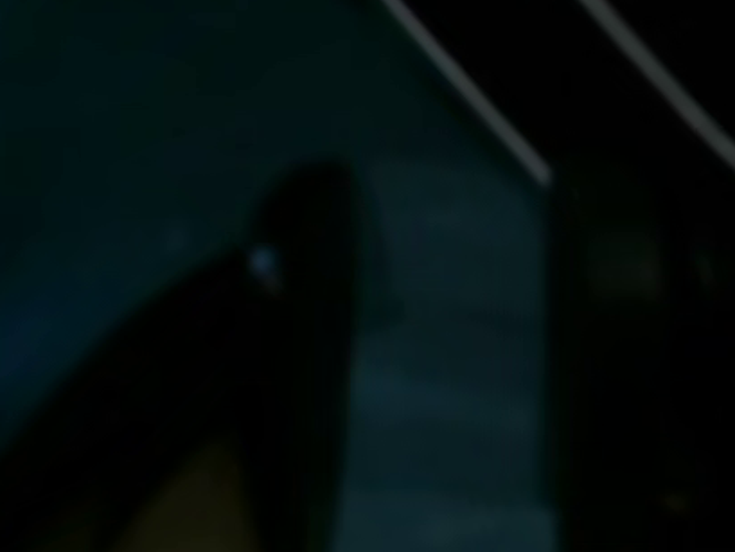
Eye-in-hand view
Q: the depth at the spot at (250, 20) (centimetres)? Answer in a sentence.
A: The depth is 19.3 cm.
Q: Tell me the distance from the viewpoint to the spot at (498, 229). In centimetres, please. Answer in a sentence.
A: I'd say 18.3 cm.
Q: I need to know if the spot at (408, 419) is closer than 9 cm to the camera.
A: no
Q: What distance is the spot at (49, 18) from the camera at (centimetres)? Answer in a sentence.
A: The spot at (49, 18) sits about 20.5 cm away.
Q: Estimate depth: the spot at (426, 35). In centimetres, please. Tell me briefly.
A: Maybe 18.3 cm.
